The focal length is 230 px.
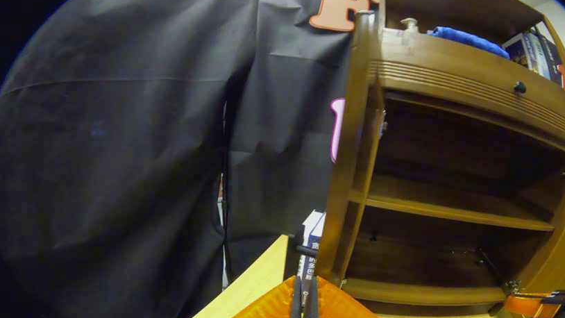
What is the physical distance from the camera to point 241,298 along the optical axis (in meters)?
0.475

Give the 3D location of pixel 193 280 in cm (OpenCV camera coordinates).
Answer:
(-33.3, 47.2, 63.0)

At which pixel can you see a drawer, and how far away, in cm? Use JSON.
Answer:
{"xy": [476, 84], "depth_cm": 25.2}

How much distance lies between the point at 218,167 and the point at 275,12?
0.674 m

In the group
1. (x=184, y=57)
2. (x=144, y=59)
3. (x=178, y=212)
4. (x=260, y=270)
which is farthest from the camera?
(x=260, y=270)

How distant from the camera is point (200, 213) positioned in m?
0.638

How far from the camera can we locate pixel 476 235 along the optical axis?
0.528 meters

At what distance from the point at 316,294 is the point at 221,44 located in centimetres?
66.3

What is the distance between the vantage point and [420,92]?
29.6 centimetres

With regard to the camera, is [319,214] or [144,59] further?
[319,214]

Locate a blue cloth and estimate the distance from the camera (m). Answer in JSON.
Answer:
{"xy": [466, 39], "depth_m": 0.274}

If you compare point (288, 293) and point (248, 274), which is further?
point (248, 274)

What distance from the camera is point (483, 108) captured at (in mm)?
240

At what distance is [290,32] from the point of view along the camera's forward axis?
27.21 inches

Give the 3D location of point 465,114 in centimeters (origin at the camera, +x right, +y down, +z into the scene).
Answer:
(30.1, -9.6, 27.4)

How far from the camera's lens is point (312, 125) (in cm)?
72.5

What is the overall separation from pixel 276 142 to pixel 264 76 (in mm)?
249

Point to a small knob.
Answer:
(519, 87)

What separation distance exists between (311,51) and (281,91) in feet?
0.662

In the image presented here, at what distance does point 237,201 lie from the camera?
70.8cm
